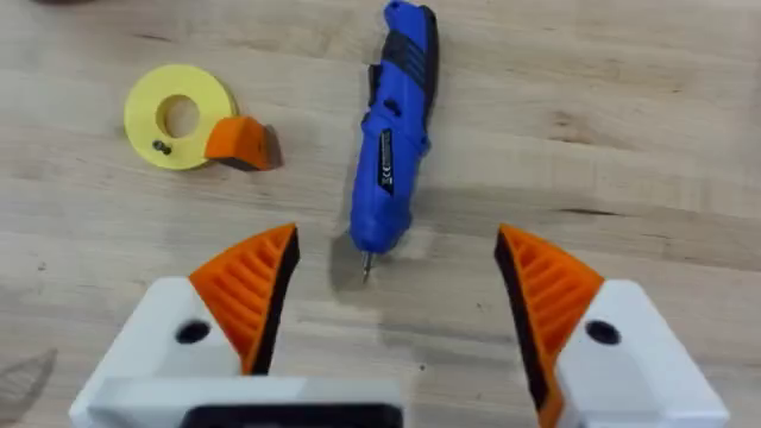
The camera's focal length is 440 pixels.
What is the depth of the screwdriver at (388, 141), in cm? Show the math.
True size ≈ 5.4 cm
Edges: (363, 138), (429, 146)
Apparent size = sqrt((429 - 363)^2 + (146 - 138)^2) = 66 px
Depth = focal length * true size / apparent size = 440 * 5.4 / 66 = 36.0 cm
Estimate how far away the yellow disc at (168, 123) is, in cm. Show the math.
True size ≈ 8.7 cm
Edges: (147, 159), (202, 70)
Apparent size = sqrt((202 - 147)^2 + (159 - 70)^2) = 105 px
Depth = focal length * true size / apparent size = 440 * 8.7 / 105 = 36.5 cm
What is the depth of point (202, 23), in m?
0.379
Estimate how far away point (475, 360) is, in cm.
37.5
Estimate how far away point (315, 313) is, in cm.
37.4
